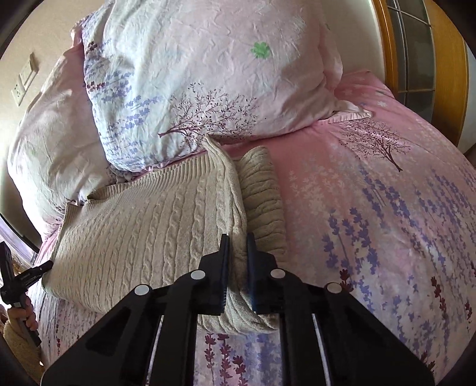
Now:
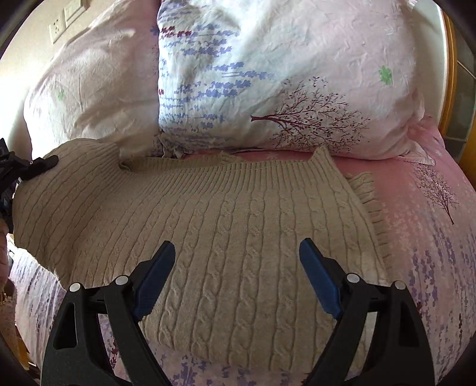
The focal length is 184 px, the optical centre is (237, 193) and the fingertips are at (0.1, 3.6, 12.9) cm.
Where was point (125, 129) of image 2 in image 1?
[85, 168]
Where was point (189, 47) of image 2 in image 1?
[106, 95]
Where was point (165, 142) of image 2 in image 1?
[116, 171]
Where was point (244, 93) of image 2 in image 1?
[147, 118]
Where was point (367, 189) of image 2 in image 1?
[253, 163]
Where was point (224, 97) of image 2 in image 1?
[136, 126]
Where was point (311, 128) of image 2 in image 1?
[206, 127]
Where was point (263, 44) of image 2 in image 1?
[149, 75]
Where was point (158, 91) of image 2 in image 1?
[98, 134]
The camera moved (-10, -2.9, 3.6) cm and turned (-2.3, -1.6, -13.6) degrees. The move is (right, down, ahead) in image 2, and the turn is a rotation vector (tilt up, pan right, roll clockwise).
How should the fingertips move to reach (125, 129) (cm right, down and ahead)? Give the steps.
Match in image 1: (85, 168)
Lens distortion: too large to triangulate
Depth ≈ 24.3 cm
Right of the camera ≈ -18.0 cm
Down from the camera ≈ -10.3 cm
Offset = (right, down, depth) − fingertips = (-18.0, -10.3, 24.3) − (0.1, 3.6, 12.9) = (-18.1, -13.9, 11.4) cm
Between the fingers? no
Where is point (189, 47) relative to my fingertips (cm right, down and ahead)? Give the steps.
Match in image 1: (106, 95)
Lens distortion: too large to triangulate
Depth ≈ 16.5 cm
Right of the camera ≈ -5.9 cm
Down from the camera ≈ -17.7 cm
Offset = (right, down, depth) − fingertips = (-5.9, -17.7, 16.5) − (0.1, 3.6, 12.9) = (-6.0, -21.3, 3.6) cm
Between the fingers? no
